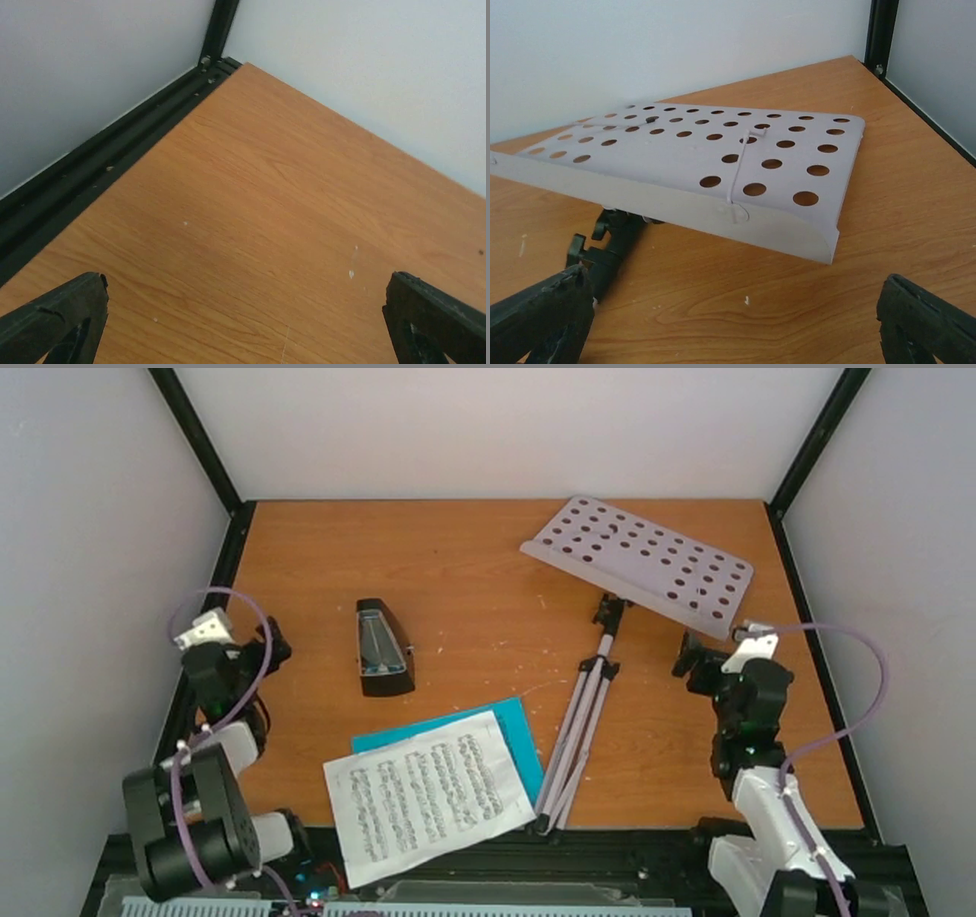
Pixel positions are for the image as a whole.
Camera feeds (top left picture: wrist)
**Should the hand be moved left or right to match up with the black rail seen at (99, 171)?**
Left

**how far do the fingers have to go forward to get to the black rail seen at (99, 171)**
17 centimetres

